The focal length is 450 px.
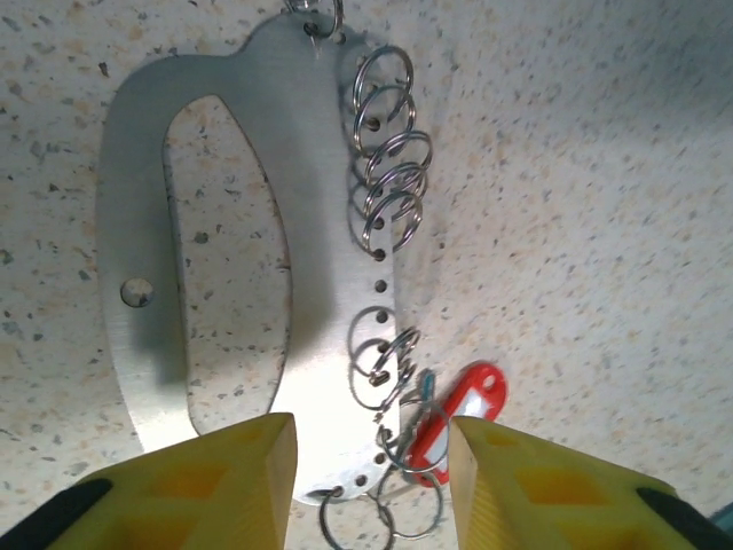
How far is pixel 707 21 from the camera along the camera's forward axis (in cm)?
18.5

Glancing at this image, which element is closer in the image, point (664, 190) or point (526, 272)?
point (526, 272)

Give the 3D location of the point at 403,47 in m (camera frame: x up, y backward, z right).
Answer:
(0.072, -0.140, 0.012)

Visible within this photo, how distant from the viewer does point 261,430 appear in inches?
3.18

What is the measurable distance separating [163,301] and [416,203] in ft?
0.27

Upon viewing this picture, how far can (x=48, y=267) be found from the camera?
11.3 cm

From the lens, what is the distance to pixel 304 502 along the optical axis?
0.14 metres

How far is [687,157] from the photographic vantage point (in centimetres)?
19.0

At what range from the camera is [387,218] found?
14.4 centimetres

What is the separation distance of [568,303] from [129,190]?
15.7cm

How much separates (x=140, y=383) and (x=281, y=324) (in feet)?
0.14

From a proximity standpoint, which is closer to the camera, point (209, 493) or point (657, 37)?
point (209, 493)

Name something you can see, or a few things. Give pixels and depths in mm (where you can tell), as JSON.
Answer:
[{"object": "keyring", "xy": [365, 119]}, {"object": "red tag", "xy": [458, 407], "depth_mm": 158}, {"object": "table", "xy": [596, 172], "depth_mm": 173}, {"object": "rings", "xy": [384, 149]}]

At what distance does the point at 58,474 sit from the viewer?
0.388 feet

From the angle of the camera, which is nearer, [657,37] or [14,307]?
[14,307]

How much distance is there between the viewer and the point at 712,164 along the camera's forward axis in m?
0.20

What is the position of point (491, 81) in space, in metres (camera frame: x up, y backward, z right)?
(0.066, -0.152, 0.043)
